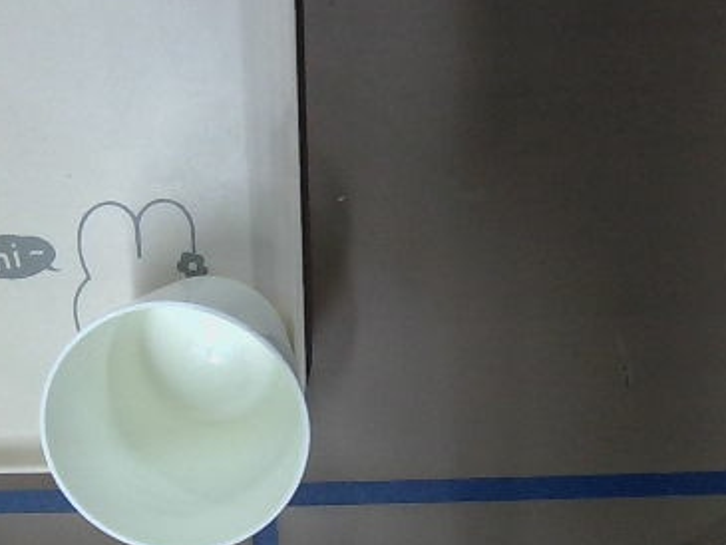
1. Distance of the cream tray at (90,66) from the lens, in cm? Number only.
31.6
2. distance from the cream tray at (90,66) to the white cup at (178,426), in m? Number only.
0.130
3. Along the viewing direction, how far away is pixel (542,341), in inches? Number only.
13.5
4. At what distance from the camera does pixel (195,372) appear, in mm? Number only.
340
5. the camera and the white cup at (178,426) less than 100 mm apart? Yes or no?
No
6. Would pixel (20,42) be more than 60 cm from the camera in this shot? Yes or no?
No
